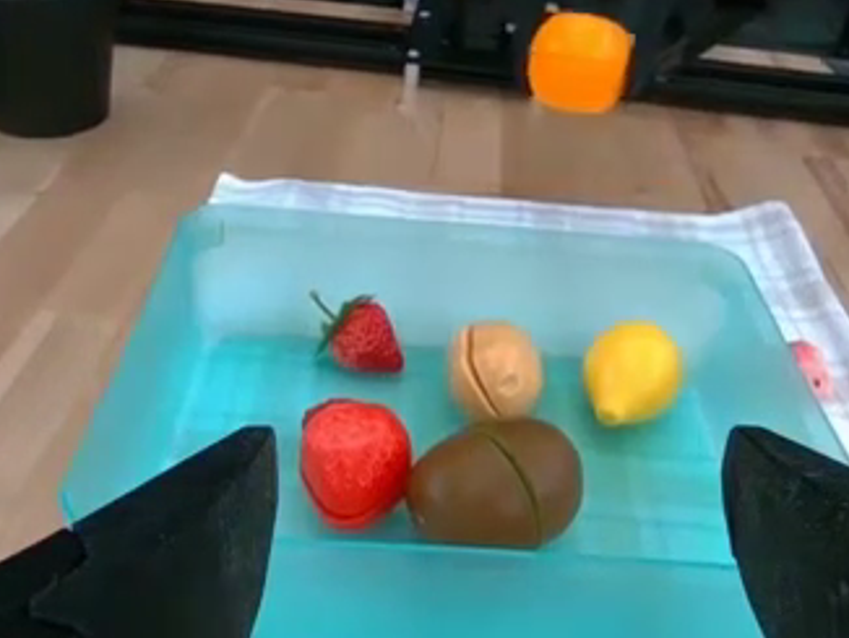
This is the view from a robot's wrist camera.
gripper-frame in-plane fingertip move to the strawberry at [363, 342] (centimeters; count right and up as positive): (-3.4, -8.4)
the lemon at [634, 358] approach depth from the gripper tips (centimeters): 24.3
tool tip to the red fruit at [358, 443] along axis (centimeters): 17.6
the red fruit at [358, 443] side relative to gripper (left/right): left
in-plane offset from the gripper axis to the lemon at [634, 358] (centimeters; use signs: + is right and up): (8.4, -8.3)
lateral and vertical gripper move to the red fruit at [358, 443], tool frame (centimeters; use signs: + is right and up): (-3.1, -9.0)
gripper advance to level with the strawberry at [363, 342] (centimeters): 26.4
